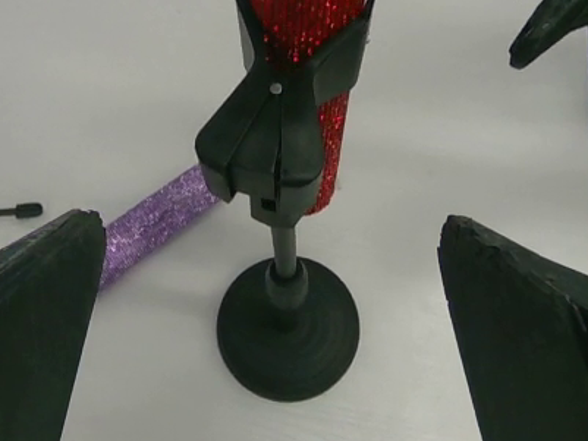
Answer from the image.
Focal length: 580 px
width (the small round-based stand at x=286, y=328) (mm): 108
